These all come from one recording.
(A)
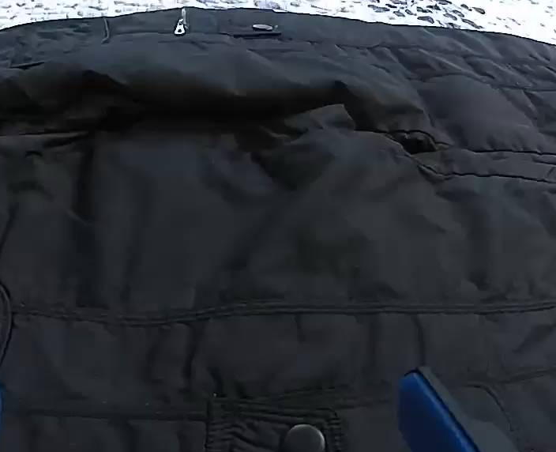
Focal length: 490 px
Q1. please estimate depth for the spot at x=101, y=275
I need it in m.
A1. 0.220

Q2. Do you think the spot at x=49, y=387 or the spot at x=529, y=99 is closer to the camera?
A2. spot at x=49, y=387

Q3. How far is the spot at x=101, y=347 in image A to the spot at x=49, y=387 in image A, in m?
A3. 0.029

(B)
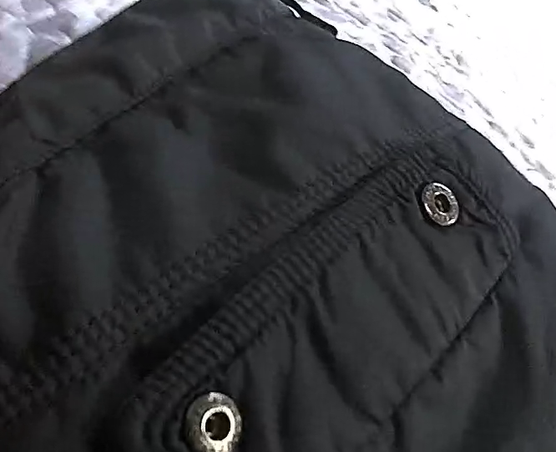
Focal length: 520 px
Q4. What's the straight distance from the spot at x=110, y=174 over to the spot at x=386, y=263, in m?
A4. 0.066

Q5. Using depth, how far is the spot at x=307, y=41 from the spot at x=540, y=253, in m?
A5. 0.096

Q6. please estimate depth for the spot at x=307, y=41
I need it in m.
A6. 0.158

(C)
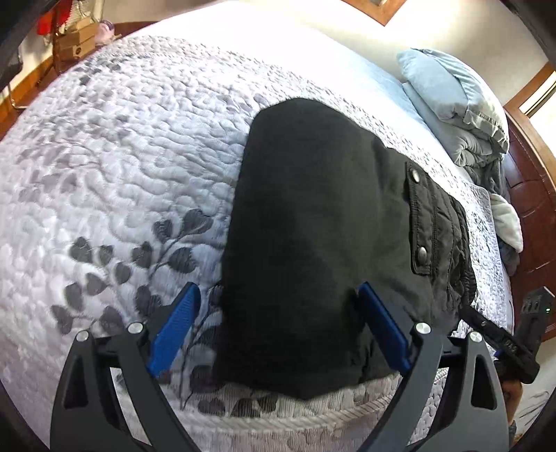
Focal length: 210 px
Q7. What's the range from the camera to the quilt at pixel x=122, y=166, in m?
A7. 0.154

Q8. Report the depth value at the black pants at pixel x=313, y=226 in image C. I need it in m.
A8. 0.121

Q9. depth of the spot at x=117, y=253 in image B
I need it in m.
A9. 0.101

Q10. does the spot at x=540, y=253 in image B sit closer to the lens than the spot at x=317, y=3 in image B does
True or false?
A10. true

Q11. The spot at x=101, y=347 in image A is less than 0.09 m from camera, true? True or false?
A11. false

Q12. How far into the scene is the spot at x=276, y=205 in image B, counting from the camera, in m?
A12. 0.116

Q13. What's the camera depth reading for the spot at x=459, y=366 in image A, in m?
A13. 0.210

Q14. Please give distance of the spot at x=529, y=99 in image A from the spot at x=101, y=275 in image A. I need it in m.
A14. 0.361

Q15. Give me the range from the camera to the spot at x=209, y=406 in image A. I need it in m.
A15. 0.185

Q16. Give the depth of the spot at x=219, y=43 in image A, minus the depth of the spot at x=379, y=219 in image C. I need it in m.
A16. 0.188

